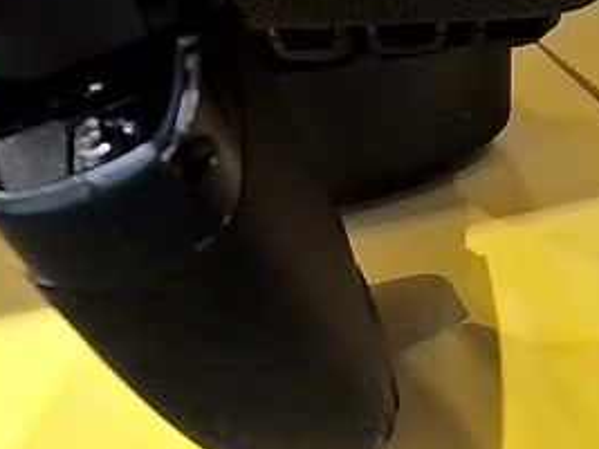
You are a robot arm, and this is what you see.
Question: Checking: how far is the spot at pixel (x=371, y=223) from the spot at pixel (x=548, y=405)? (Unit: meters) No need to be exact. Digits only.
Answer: 0.07

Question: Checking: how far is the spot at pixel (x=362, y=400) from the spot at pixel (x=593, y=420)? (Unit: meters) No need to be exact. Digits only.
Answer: 0.04

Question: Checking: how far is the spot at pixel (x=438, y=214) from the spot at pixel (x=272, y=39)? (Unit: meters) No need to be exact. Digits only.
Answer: 0.08

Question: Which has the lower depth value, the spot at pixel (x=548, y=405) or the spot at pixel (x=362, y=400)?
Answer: spot at pixel (x=362, y=400)

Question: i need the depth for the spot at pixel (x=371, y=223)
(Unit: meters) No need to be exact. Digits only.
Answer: 0.17

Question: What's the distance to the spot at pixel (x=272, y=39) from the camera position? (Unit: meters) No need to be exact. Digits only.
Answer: 0.09

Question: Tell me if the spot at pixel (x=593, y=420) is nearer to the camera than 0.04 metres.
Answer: no

